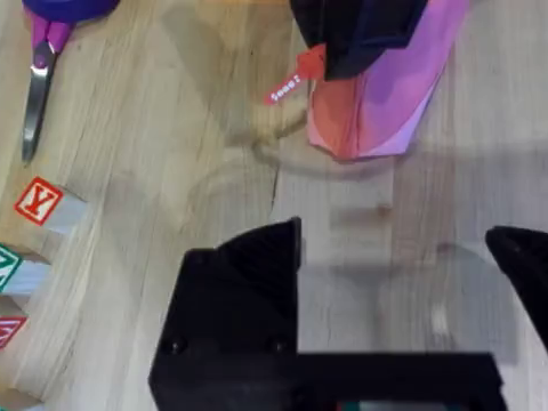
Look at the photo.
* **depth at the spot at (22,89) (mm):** 394
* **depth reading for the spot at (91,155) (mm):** 361
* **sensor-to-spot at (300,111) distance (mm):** 341
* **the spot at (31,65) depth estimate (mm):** 400
